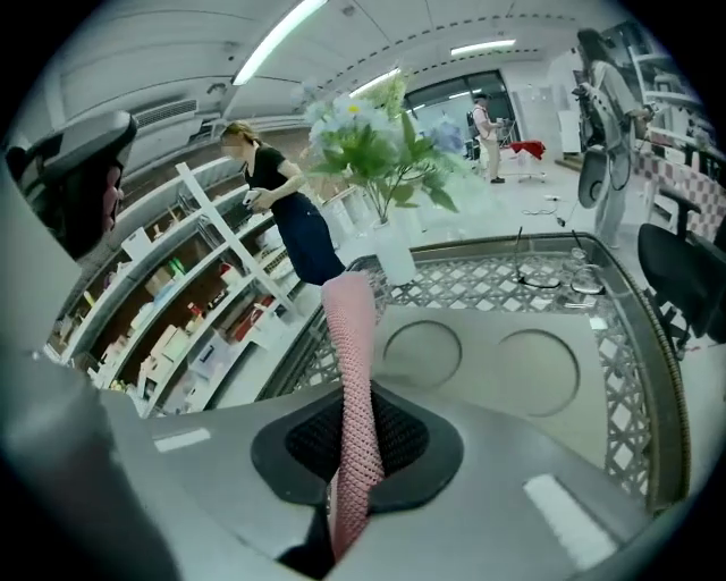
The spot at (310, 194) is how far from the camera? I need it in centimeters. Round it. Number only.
238
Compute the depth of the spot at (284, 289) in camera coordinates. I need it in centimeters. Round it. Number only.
202
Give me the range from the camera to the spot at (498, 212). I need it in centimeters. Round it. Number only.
153
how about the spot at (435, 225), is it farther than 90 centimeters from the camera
Yes
